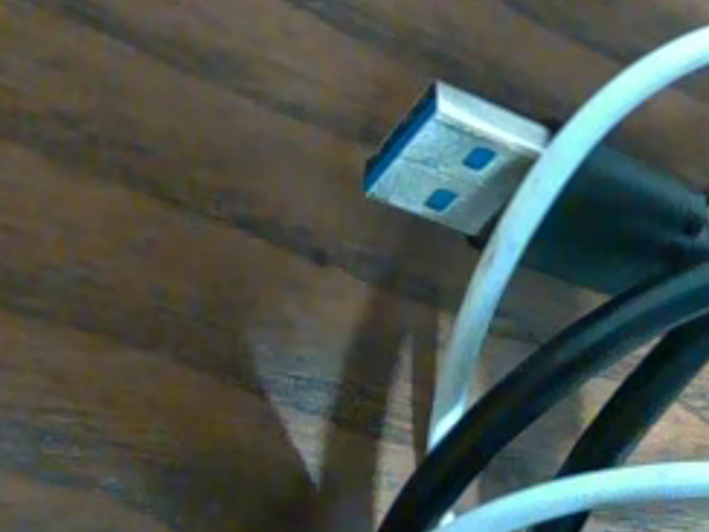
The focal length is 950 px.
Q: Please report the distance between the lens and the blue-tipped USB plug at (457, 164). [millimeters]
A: 86 mm
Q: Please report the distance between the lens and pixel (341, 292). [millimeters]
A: 89 mm
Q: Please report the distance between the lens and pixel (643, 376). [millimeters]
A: 95 mm
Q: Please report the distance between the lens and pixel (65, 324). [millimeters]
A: 81 mm
